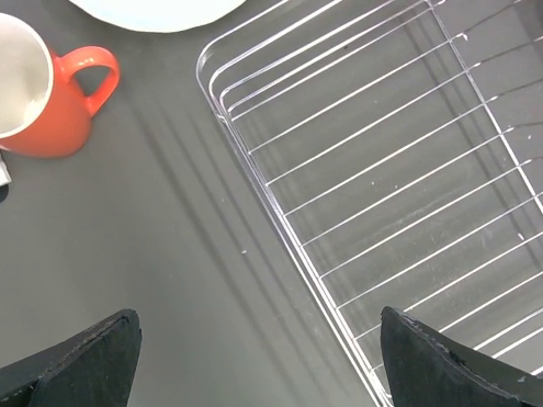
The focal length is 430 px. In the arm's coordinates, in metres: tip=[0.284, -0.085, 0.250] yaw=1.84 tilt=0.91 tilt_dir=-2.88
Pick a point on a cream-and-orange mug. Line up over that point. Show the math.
Cream-and-orange mug: pixel (14, 88)
Going straight down, the gripper lands at: (260, 295)
Error right in the image ≈ -0.201 m
Error up in the image ≈ 0.171 m
Image right, in the arm's axes = (cos(yaw), sin(yaw)) = (cos(1.84), sin(1.84)) = (-0.266, 0.964)
Image up, in the arm's axes = (-sin(yaw), cos(yaw)) = (-0.964, -0.266)
Move = error right × image right + error up × image up = -0.201 × (-0.266, 0.964) + 0.171 × (-0.964, -0.266) = (-0.111, -0.239) m
New position = tip + move = (0.284, -0.085) + (-0.111, -0.239) = (0.173, -0.324) m
Length of the move = √((-0.111)² + (-0.239)²) = 0.264 m
Lined up already (within 0.02 m)? 0.264 ≥ 0.02, so no
